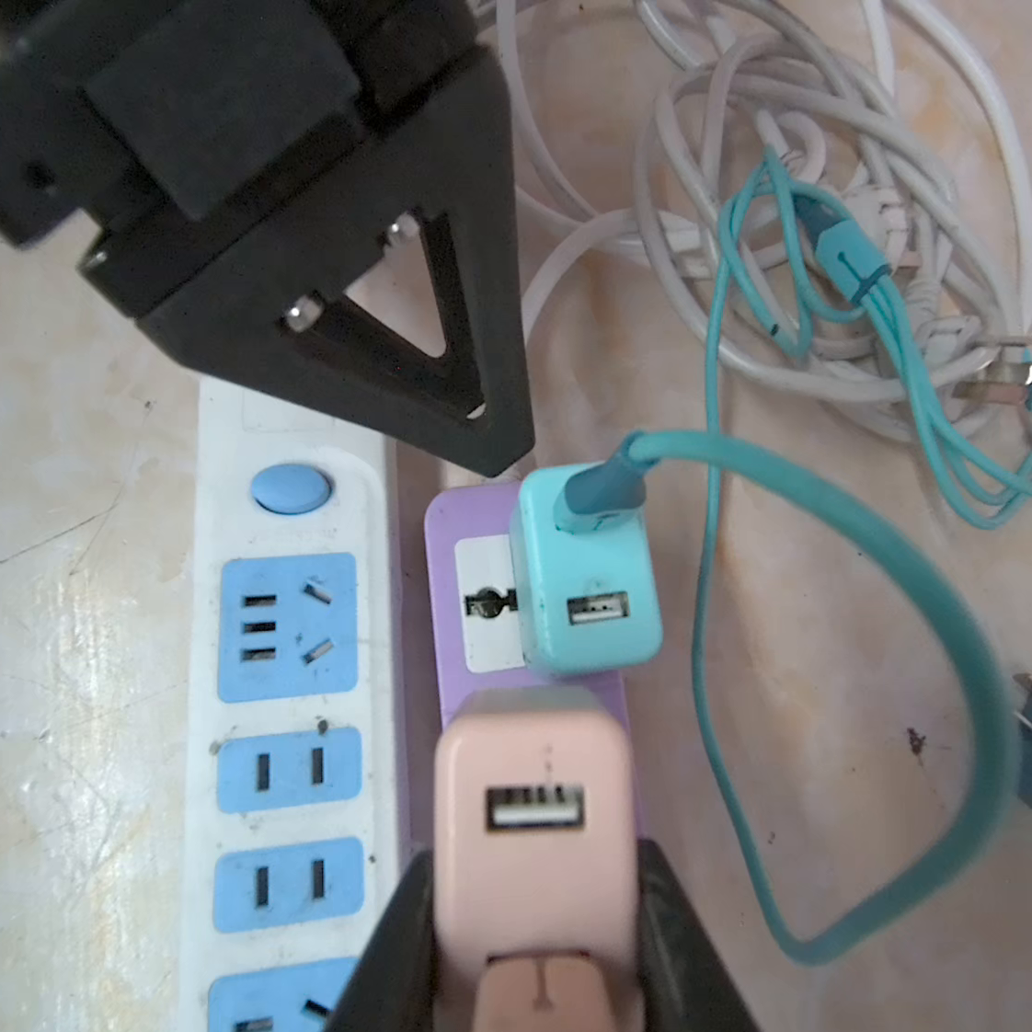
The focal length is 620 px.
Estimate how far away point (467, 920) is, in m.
0.075
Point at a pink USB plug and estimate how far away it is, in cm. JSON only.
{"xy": [533, 802], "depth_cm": 7.8}
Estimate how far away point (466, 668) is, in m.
0.162
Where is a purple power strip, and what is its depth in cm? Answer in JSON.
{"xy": [472, 511], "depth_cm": 17.1}
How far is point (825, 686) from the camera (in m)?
0.206
